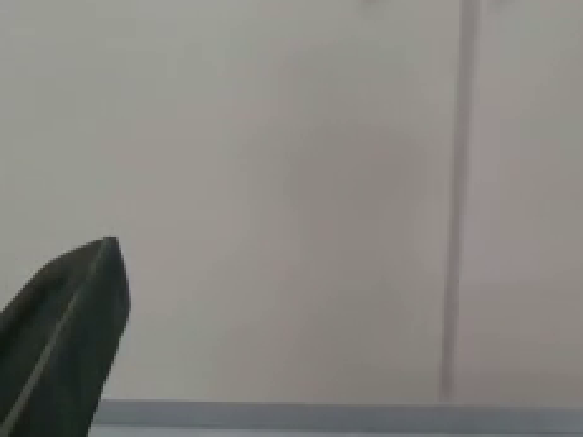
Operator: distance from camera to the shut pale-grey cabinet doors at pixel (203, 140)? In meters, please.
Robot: The depth is 0.603 m.
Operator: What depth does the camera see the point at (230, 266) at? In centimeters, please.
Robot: That's 67.3 cm.
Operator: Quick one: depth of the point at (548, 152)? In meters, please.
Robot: I'd estimate 0.571 m.
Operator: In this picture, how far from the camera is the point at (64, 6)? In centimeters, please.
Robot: I'd estimate 55.8 cm.
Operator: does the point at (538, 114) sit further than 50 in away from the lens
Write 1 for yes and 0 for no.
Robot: 0
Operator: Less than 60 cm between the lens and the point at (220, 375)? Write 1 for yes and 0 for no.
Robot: 0
